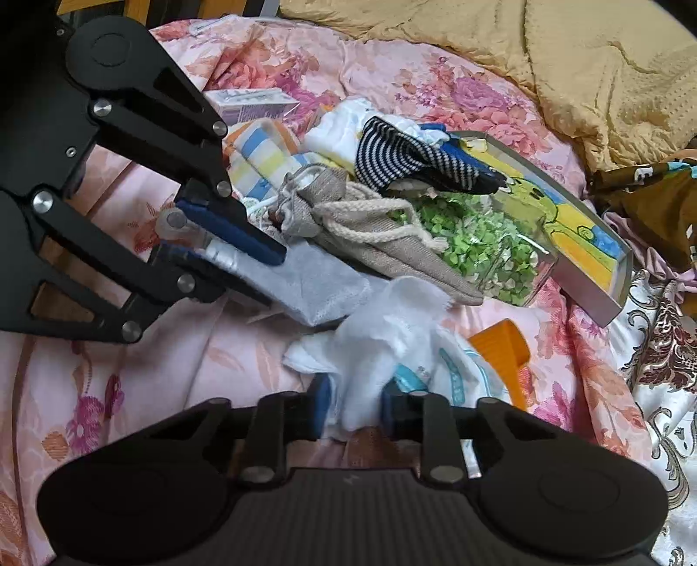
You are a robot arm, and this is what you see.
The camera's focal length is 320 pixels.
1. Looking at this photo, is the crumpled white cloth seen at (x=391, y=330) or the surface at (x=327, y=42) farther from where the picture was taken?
The surface at (x=327, y=42)
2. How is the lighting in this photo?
Fairly bright and even
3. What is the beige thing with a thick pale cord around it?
It looks like a small fabric drawstring bag.
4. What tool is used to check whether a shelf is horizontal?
A spirit level
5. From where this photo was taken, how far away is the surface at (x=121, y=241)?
15.0 centimeters
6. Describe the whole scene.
A dark gripper is seen close up over a pile of mixed items on a pink floral cover. The pile includes several cloths, a clear container with green leafy bits in it and a picture in a grey frame or box. More fabric in yellow, brown and white lies around the edges.
